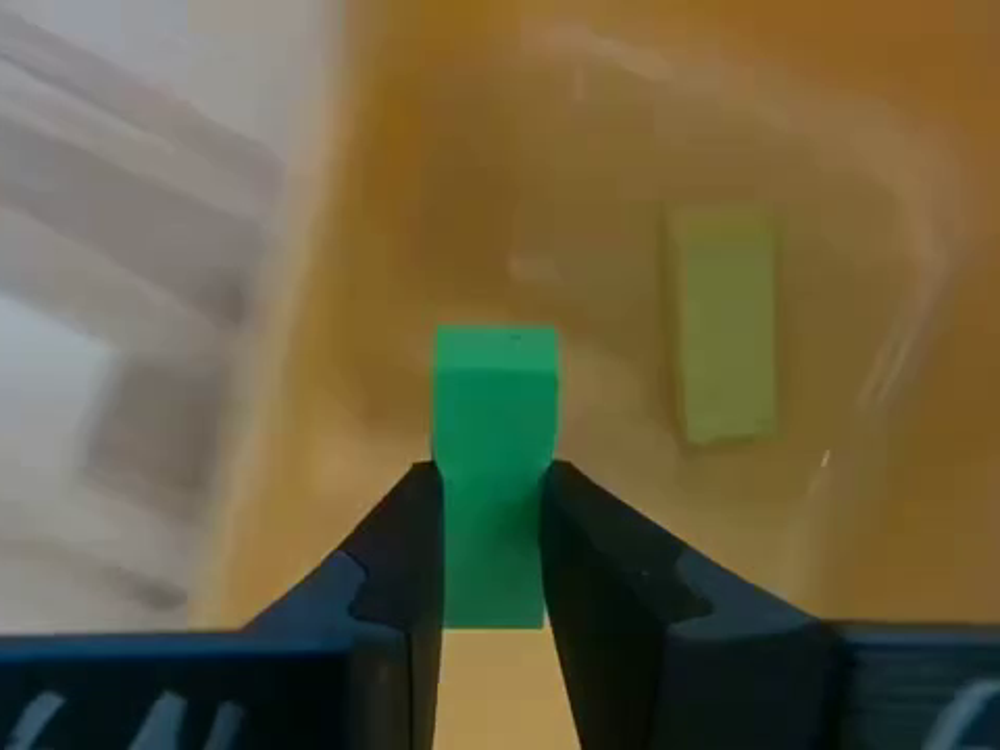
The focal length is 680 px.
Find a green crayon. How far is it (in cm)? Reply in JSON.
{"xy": [494, 463], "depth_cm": 10.3}
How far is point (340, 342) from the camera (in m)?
0.147
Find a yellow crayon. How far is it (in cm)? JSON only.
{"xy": [723, 330], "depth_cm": 14.6}
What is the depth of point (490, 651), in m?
0.164
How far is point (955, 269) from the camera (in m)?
0.147
